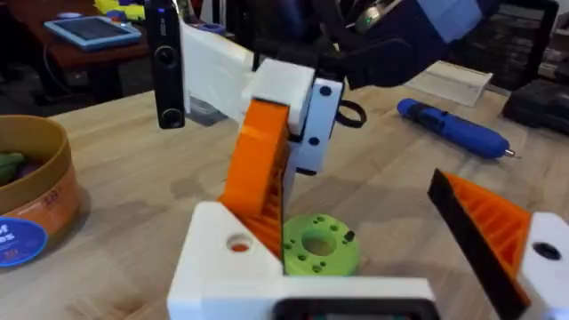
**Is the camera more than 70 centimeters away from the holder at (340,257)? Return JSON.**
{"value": false}

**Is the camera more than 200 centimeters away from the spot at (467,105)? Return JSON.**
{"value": false}

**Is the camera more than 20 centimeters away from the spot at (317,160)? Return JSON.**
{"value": true}

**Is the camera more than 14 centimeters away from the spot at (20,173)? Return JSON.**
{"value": true}

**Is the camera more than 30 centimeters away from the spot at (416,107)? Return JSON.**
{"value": true}

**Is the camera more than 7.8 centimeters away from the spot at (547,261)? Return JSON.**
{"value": true}

